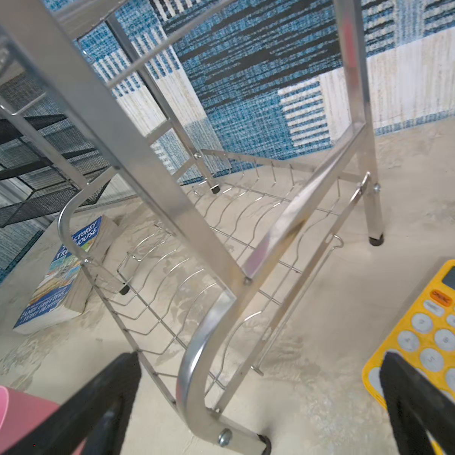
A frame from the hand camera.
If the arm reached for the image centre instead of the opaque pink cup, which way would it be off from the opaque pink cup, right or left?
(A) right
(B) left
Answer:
(A) right
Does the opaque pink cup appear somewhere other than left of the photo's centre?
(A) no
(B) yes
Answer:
(A) no
